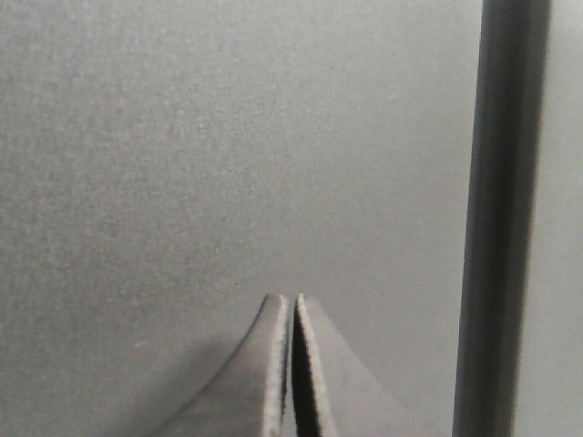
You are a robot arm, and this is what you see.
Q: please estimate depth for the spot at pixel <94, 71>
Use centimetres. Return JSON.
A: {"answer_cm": 11.2}
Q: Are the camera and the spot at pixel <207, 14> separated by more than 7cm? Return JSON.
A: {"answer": true}
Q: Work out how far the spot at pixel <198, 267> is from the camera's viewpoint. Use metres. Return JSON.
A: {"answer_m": 0.133}
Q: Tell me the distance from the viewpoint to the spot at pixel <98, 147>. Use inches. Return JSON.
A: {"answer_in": 4.4}
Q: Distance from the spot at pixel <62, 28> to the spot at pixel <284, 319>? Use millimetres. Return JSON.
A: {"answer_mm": 85}
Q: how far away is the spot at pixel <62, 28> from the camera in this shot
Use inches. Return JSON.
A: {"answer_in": 4.2}
